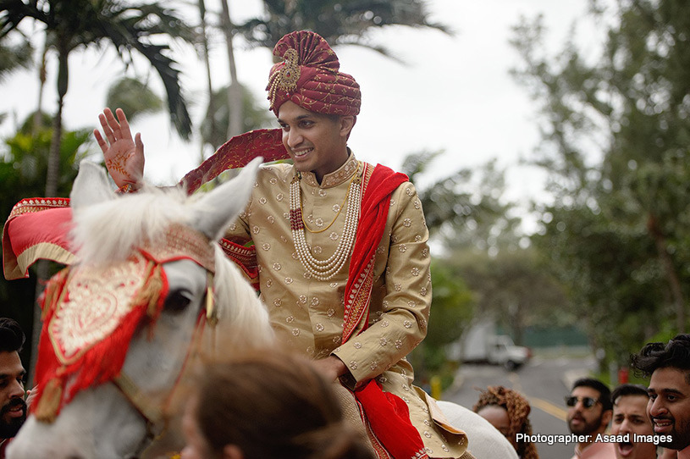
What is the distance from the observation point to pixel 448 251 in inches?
2303

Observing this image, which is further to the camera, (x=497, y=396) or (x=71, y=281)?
(x=497, y=396)

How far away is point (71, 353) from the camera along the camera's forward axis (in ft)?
5.21

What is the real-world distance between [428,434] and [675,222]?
16.7m

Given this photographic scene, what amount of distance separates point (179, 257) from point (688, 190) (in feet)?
56.9

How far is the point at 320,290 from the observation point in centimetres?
275

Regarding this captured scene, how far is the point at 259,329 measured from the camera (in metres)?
1.99

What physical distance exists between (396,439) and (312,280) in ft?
2.38

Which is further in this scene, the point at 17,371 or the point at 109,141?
the point at 17,371

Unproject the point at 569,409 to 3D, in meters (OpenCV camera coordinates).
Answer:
(2.18, 1.74, 6.48)

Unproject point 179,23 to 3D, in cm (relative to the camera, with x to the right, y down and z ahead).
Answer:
(-199, -247, 802)

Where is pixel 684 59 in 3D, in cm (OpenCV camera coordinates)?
(1102, -551, 2169)

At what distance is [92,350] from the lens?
158cm

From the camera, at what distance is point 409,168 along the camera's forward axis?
45.2 ft

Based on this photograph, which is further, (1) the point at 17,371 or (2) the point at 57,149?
(2) the point at 57,149

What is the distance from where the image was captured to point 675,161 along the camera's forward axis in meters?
20.0

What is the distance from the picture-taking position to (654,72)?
78.9 feet

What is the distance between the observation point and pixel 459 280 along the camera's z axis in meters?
38.2

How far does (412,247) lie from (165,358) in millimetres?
1351

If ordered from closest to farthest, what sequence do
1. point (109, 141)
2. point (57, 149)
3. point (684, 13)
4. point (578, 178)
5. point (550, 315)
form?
1. point (109, 141)
2. point (57, 149)
3. point (684, 13)
4. point (578, 178)
5. point (550, 315)

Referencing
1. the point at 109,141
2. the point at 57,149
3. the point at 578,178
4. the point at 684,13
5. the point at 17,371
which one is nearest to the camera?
the point at 109,141

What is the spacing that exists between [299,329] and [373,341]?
0.35m

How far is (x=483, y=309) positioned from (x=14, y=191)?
143ft
